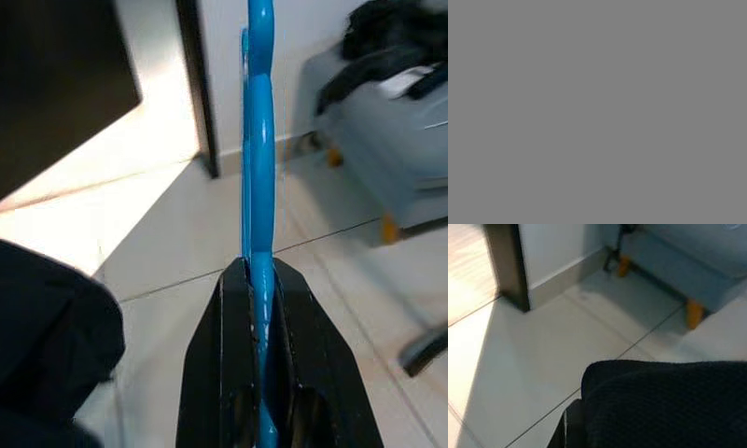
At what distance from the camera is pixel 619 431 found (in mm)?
66

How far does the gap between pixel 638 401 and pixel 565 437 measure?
0.060 feet

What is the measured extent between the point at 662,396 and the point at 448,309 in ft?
3.946

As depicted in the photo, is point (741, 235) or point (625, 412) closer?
point (625, 412)

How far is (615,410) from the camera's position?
7.0 cm

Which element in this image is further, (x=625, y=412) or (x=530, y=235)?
(x=530, y=235)

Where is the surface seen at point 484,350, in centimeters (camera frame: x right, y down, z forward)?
(-37.5, 4.8, 107.4)

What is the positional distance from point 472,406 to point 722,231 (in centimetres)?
82.5

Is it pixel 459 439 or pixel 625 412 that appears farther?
pixel 459 439

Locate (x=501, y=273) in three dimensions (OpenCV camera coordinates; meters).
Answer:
(-0.335, -0.217, 1.156)

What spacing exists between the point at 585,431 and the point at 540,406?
92.1cm

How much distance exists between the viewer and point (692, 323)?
1193 mm

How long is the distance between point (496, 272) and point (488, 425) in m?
0.554

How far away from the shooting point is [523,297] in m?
1.166

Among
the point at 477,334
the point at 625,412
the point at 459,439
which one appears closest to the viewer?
the point at 625,412

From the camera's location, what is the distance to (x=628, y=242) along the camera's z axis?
3.652 feet

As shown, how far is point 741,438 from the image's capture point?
6.1cm

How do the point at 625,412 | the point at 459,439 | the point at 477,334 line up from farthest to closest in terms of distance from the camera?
the point at 477,334 → the point at 459,439 → the point at 625,412

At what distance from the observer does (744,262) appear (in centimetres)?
87.0

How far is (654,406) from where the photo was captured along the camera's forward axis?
67 mm

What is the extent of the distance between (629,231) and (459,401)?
0.714 m

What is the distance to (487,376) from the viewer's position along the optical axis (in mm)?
1009

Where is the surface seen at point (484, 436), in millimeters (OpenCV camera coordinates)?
(-315, 281, 881)
